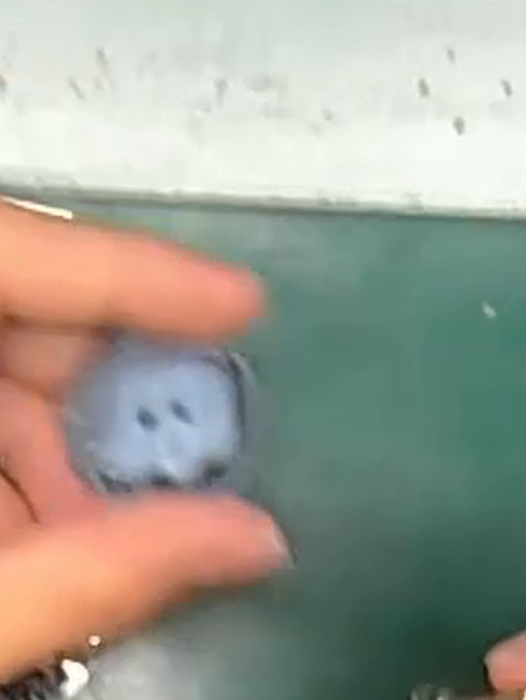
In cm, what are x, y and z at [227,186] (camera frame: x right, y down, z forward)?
(-0.7, -3.3, 28.5)

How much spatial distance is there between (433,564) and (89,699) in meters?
0.07

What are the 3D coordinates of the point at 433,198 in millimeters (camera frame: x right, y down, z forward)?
(34, -30, 285)

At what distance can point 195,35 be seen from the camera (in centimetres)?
29.1

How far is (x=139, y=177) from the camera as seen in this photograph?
284 mm

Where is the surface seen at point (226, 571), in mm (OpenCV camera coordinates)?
(-5, 32, 195)

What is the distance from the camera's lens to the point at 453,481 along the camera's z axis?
271 millimetres

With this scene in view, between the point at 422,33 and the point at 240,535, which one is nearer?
the point at 240,535

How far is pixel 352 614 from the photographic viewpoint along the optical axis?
10.52 inches

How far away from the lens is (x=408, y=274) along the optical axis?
281mm

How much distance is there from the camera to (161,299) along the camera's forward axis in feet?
0.61

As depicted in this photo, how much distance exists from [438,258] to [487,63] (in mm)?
42

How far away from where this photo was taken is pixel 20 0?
29.2 centimetres

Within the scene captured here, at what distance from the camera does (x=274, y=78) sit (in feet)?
0.95

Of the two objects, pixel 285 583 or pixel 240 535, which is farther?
pixel 285 583

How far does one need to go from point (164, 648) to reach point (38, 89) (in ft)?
0.39

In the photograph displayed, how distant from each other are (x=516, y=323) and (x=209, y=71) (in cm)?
8.1

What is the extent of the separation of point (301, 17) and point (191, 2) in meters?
0.02

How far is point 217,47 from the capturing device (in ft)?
0.95

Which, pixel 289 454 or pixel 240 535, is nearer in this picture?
pixel 240 535
